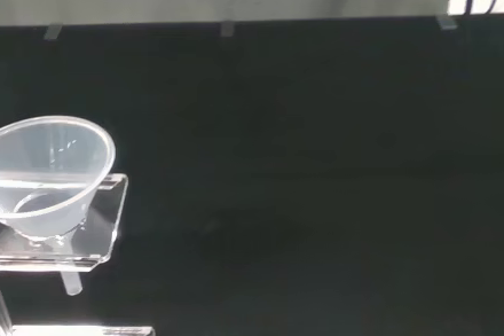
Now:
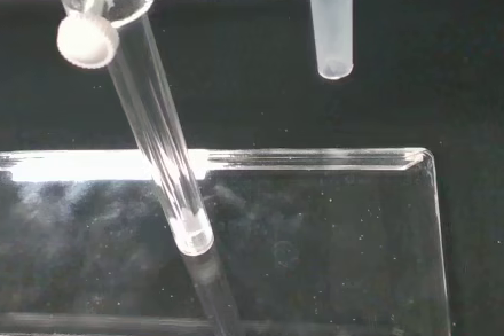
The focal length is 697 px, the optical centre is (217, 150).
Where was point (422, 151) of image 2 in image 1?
[150, 328]
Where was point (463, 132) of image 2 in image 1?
[174, 318]
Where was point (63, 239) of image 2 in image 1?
out of view
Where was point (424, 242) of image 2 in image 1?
out of view
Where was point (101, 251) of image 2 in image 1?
out of view
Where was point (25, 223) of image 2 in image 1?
out of view
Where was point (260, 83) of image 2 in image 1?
hidden
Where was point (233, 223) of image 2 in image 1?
out of view
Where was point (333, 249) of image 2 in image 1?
out of view
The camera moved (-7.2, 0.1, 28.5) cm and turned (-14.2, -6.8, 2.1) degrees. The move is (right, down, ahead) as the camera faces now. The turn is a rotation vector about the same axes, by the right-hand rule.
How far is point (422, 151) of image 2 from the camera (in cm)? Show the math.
Match in image 1: (150, 328)
Lens distortion: small
Corrected for the turn = (150, 328) rotated by (14.2, 6.8, -2.1) degrees = (237, 152)
Disparity in x = 237 - 422 = -185 px
Pixels from centre = 237 - 217 = 20 px
Depth = (focal length * move right - pixels from centre * move ahead) / disparity = (697 * (-7.2) - 20 * 28.5) / (-185) = (-5018.4 - 570) / (-185) = -5588.4 / (-185) = 30.2 cm
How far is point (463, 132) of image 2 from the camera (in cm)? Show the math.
Match in image 1: (174, 318)
Lens distortion: small
Corrected for the turn = (174, 318) rotated by (14.2, 6.8, -2.1) degrees = (260, 142)
Disparity in x = 260 - 463 = -203 px
Pixels from centre = 260 - 217 = 43 px
Depth = (focal length * move right - pixels from centre * move ahead) / disparity = (697 * (-7.2) - 43 * 28.5) / (-203) = (-5018.4 - 1225.5) / (-203) = -6243.9 / (-203) = 30.8 cm
